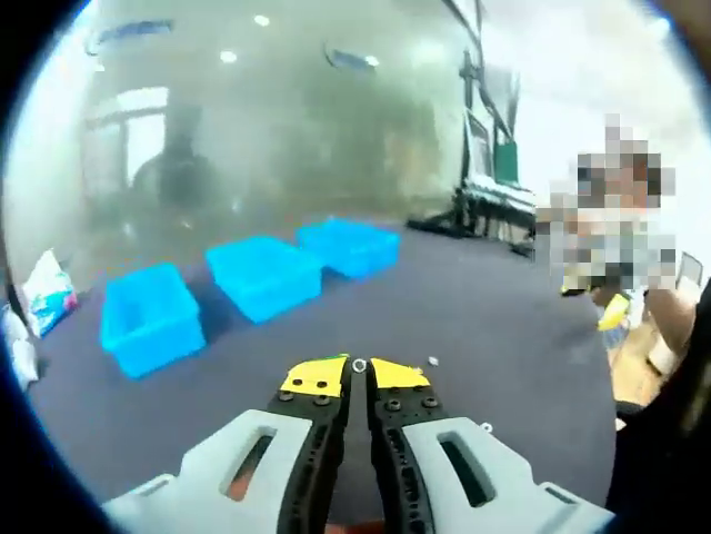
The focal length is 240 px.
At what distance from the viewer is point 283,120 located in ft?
1.54

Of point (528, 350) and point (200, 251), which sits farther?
point (200, 251)

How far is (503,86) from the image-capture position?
65.3cm

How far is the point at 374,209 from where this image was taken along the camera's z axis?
809 millimetres

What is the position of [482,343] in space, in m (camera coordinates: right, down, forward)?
(0.138, 0.098, 0.234)

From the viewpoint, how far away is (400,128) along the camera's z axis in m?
0.78

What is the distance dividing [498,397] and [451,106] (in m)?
1.32

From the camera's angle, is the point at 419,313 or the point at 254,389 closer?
the point at 254,389

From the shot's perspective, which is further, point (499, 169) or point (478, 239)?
point (499, 169)

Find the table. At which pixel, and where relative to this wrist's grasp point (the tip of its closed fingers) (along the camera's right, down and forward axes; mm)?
(467, 324), offset (133, 33, 144)

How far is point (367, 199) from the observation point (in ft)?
2.53

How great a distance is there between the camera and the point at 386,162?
78.5cm

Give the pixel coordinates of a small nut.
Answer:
(359, 364)

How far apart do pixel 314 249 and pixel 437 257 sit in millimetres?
252

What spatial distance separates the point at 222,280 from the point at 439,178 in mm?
1097

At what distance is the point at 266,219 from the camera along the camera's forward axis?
52.8 cm

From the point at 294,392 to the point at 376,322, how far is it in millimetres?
208

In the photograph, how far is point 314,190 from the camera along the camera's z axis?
611 millimetres

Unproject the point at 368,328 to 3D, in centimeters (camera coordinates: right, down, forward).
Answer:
(0.6, 8.1, 26.2)
